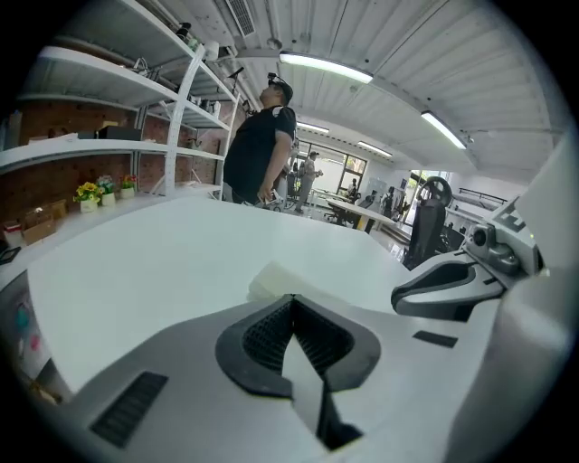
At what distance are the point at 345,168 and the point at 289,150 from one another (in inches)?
189.38

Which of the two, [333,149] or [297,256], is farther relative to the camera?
[333,149]

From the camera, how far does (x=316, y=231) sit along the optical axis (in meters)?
0.451

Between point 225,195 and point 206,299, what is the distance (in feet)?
9.289

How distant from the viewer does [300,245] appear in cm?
33.3

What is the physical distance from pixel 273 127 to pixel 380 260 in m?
0.936

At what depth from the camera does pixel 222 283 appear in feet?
0.560

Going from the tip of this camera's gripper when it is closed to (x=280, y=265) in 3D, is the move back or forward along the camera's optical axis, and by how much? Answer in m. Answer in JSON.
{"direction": "forward", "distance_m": 0.131}

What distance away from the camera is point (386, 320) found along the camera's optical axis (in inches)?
6.12

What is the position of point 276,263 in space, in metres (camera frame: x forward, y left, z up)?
(0.243, 0.025, -0.062)

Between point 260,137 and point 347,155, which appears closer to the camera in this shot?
point 260,137

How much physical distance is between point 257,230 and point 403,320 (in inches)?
14.36

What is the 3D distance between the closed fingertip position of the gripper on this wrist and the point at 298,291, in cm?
8.9

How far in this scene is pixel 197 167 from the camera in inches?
77.24

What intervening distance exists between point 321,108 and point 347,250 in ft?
12.633

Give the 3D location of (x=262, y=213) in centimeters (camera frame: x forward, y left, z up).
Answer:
(49.3, 10.0, 5.8)

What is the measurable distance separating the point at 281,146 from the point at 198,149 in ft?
4.916

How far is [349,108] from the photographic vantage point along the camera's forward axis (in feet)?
7.549

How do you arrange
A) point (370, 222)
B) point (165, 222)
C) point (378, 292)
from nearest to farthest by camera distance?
1. point (378, 292)
2. point (165, 222)
3. point (370, 222)

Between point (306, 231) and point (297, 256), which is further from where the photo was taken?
point (306, 231)

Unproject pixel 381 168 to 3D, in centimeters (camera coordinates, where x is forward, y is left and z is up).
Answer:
(449.7, -357.5, 239.3)

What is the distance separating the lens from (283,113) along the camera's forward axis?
0.742m

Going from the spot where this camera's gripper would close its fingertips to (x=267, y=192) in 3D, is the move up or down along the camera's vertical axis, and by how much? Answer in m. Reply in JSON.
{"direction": "up", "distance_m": 0.290}

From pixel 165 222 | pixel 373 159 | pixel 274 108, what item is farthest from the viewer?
pixel 373 159

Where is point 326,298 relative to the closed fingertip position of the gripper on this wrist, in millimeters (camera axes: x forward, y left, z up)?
(76, -46, -50)

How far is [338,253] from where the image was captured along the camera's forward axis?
334 mm

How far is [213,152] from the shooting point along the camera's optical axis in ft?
7.465
